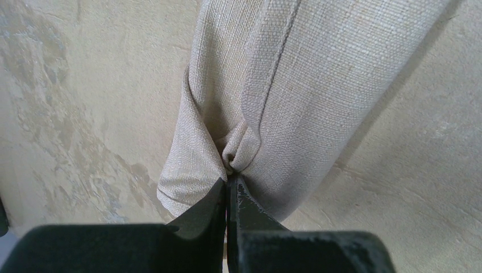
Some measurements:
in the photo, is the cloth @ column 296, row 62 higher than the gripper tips Yes.
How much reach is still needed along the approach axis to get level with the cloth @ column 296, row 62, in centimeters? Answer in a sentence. Along where the gripper points, the separation between its tips and the cloth @ column 296, row 62 is 1.7 centimeters.
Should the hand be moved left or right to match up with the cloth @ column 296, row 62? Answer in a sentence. With the gripper as reference, the cloth @ column 296, row 62 sits to the right.
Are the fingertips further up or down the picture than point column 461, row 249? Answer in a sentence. The fingertips are further up in the picture.
